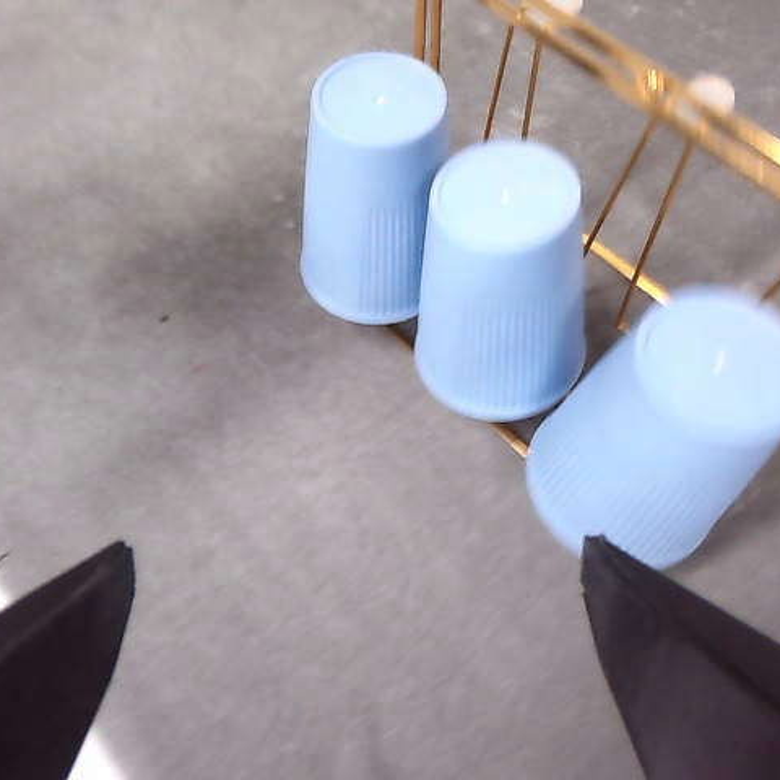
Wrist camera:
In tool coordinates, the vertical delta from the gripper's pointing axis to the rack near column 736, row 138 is 0.060 m up.
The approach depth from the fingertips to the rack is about 0.176 m.
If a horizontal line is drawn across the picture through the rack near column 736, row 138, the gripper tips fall below it.
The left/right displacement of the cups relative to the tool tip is 0.006 m to the right.
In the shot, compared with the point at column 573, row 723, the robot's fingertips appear higher.
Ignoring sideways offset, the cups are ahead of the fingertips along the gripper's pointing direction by 0.205 m.
